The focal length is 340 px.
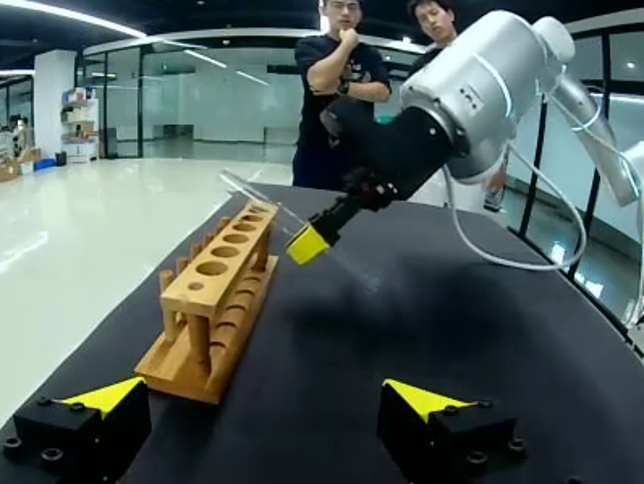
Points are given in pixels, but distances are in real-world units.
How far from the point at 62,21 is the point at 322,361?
589.4 centimetres

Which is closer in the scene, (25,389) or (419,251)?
(419,251)

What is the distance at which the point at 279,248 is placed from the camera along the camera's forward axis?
1.705 ft

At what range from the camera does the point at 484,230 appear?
76.3cm

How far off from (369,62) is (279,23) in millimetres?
4574

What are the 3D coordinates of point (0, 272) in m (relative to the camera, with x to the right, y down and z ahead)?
(-2.423, 0.198, 1.726)

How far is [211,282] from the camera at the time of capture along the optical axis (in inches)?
8.77

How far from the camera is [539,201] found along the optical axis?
4.266 metres

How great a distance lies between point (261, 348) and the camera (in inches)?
11.33

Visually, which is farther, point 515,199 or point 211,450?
point 515,199

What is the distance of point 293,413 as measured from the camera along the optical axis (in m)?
0.221

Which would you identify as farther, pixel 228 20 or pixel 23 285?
pixel 228 20

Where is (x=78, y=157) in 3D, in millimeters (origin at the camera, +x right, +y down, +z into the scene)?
(-4493, -1676, 5073)

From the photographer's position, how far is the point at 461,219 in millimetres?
837

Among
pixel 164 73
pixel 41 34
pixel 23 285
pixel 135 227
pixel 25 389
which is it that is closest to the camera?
pixel 25 389

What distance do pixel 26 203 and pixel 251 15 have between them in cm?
428.2

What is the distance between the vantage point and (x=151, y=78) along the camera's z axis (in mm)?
5225

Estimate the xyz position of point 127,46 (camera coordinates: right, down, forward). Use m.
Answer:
(-3.457, -3.747, 4.812)

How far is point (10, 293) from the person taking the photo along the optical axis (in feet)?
4.994

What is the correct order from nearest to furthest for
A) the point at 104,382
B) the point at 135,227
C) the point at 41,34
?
the point at 104,382
the point at 135,227
the point at 41,34

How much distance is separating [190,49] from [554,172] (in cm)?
610.7

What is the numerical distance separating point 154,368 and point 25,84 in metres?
8.030

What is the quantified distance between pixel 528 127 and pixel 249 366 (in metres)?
4.963
